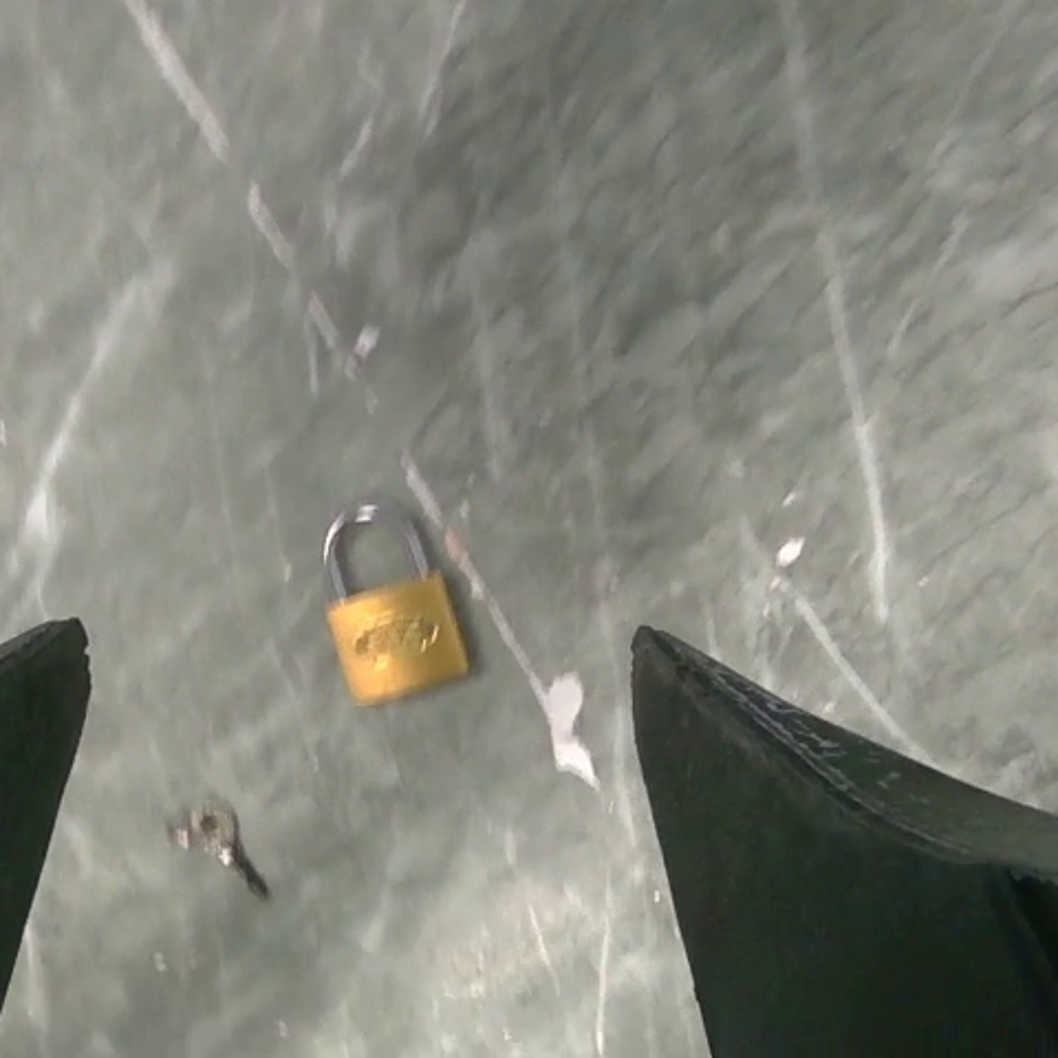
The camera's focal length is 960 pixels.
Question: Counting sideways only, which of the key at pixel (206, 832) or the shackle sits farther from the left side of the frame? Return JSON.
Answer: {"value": "the shackle"}

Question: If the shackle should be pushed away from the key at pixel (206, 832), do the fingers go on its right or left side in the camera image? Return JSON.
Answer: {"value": "left"}

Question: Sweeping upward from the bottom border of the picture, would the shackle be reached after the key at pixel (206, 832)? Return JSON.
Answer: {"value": "yes"}

